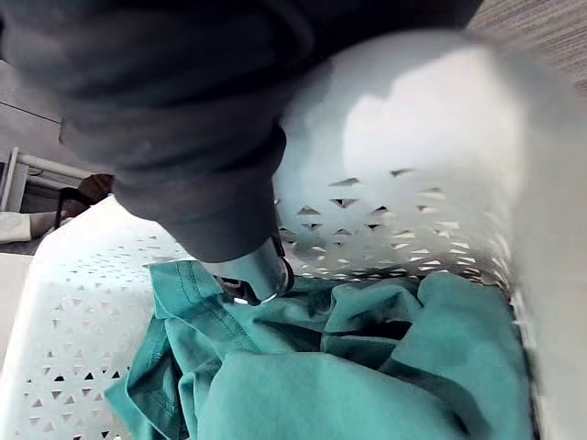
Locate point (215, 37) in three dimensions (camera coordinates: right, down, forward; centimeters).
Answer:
(-1.1, -3.0, 4.3)

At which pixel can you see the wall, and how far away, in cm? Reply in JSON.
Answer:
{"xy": [404, 173], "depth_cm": 7.1}

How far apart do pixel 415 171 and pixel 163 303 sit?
0.16 metres

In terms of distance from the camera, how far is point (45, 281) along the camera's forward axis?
0.17 metres

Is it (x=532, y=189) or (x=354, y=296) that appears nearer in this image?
(x=532, y=189)

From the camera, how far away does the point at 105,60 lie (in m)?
0.04

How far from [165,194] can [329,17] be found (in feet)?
0.17

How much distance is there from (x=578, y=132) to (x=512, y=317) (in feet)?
0.17

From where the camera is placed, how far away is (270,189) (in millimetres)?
75

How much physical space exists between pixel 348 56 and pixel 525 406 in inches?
3.67

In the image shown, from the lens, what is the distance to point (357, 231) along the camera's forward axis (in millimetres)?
97

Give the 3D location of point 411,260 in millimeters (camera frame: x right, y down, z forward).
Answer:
(51, 12, 112)

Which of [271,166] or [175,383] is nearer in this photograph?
[271,166]

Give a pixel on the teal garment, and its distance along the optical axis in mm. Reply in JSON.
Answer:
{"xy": [348, 367], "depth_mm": 93}

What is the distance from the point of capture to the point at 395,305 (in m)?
0.12

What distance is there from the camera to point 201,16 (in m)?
0.04

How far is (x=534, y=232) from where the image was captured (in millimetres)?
64

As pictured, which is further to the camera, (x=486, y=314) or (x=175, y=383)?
(x=175, y=383)

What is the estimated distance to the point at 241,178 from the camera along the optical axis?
0.07 m
